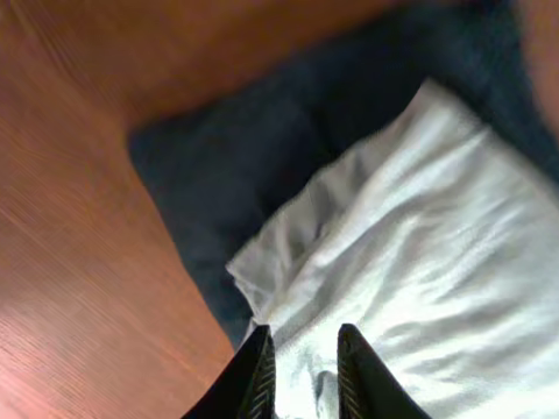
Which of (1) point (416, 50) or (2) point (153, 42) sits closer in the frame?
(1) point (416, 50)

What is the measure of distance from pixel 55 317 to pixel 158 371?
78 millimetres

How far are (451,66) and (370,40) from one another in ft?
0.176

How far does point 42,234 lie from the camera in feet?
0.861

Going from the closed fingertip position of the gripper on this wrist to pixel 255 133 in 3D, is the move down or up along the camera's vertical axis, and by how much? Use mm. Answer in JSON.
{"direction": "up", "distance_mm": 80}

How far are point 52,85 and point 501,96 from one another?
294 mm

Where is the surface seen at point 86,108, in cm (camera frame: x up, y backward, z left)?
(6.6, -25.7, 12.5)

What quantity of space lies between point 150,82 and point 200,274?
12.9cm

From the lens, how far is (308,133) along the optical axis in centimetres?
23.1

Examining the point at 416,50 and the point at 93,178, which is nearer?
the point at 416,50

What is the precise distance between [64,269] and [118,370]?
0.255 feet

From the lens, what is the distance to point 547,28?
9.53 inches

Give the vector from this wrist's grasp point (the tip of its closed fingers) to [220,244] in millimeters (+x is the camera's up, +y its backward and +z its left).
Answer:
(12, -140, 42)

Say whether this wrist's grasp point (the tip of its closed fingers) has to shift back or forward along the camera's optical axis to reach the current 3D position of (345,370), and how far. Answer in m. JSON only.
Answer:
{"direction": "back", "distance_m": 0.028}

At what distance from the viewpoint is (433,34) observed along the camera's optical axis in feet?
0.750

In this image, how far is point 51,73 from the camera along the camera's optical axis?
25.7 cm

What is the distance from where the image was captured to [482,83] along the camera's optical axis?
0.234m

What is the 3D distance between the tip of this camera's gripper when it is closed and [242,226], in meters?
0.141

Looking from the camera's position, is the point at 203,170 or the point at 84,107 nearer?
the point at 203,170

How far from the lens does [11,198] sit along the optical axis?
262mm

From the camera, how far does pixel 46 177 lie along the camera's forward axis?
26.0cm

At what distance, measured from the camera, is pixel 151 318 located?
0.863 feet

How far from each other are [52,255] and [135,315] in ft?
0.222

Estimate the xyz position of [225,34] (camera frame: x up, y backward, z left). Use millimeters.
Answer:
(115, -251, 35)

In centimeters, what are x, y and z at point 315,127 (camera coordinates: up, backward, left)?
(5.0, -23.1, -2.2)
